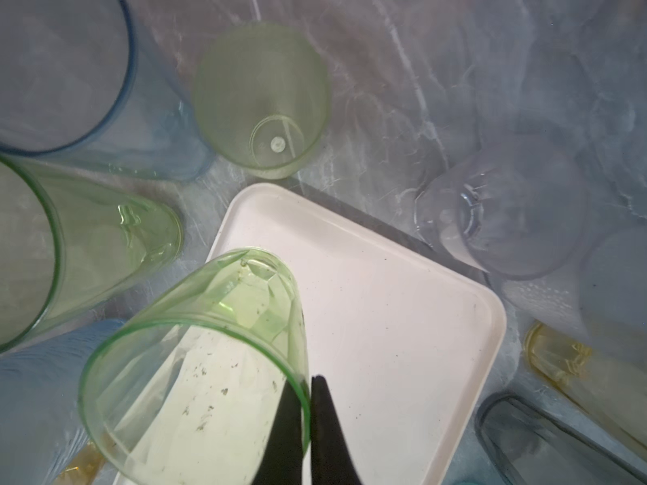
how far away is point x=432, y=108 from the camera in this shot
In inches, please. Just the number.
10.1
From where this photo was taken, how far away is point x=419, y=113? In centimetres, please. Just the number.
25.5
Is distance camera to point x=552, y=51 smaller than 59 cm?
yes
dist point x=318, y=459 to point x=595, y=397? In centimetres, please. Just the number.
25.0
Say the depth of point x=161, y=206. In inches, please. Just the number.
9.1
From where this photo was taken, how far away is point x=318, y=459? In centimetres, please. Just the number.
6.4
